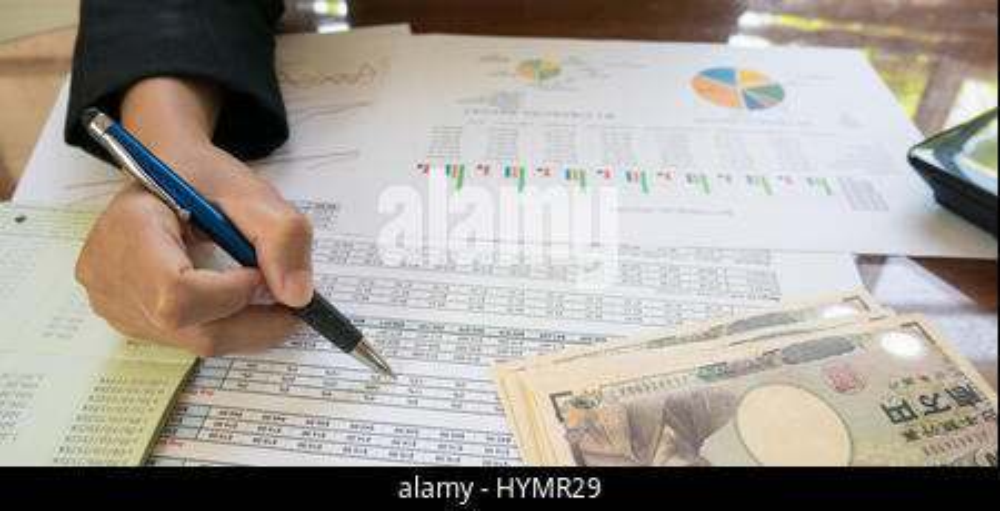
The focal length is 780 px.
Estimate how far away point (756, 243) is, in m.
0.293
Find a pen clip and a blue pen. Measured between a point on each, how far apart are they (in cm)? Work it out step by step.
Pen clip: at (132, 165), depth ~ 23.8 cm
Blue pen: at (221, 229), depth ~ 23.6 cm
Offset across the image ~ 3.4 cm
Depth offset = 23.8 - 23.6 = 0.2 cm
Total distance = sqrt(offset across the image**2 + depth offset**2) = sqrt(3.4**2 + 0.2**2) = 3.4 cm
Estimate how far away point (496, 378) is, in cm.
24.7
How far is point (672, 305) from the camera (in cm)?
26.9
